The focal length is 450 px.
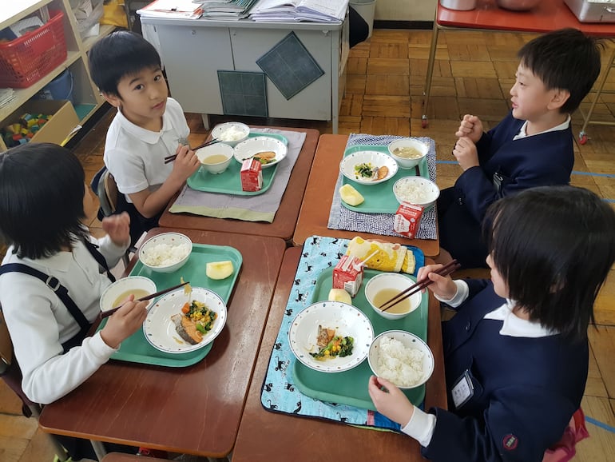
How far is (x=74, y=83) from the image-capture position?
3172mm

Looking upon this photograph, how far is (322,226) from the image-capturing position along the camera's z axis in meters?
1.40

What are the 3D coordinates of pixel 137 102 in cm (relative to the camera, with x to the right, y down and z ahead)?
(-58, -44, 155)

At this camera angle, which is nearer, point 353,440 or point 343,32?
point 353,440

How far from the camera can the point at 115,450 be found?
1.23m

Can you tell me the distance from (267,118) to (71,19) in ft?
4.63

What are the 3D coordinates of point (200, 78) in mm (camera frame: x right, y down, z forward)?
(-692, -981, 2910)

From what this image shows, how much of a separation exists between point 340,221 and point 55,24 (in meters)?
2.47

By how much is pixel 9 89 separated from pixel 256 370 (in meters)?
2.38

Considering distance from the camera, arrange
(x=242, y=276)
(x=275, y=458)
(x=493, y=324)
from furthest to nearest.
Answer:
1. (x=242, y=276)
2. (x=493, y=324)
3. (x=275, y=458)

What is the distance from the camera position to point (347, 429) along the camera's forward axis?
0.92 meters

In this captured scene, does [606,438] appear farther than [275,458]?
Yes

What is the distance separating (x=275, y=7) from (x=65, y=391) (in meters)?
2.26

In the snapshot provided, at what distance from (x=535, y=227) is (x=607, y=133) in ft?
9.52

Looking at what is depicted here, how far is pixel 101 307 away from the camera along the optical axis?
1.14 m

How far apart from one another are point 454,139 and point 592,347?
5.33 feet

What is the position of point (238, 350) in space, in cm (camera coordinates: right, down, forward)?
(-16, 28, 106)

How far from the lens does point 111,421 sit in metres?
0.94

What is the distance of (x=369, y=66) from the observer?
392cm

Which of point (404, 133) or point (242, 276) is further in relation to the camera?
point (404, 133)

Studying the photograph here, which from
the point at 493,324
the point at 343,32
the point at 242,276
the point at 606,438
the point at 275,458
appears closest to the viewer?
the point at 275,458

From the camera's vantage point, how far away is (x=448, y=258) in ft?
4.46

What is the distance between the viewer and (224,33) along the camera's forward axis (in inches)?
105
